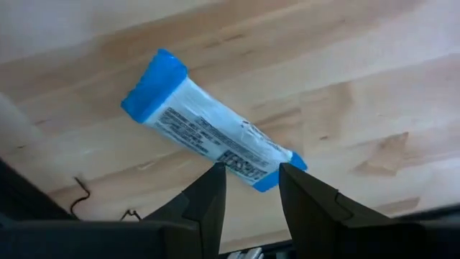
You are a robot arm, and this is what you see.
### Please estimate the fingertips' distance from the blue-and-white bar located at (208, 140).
2.6 centimeters

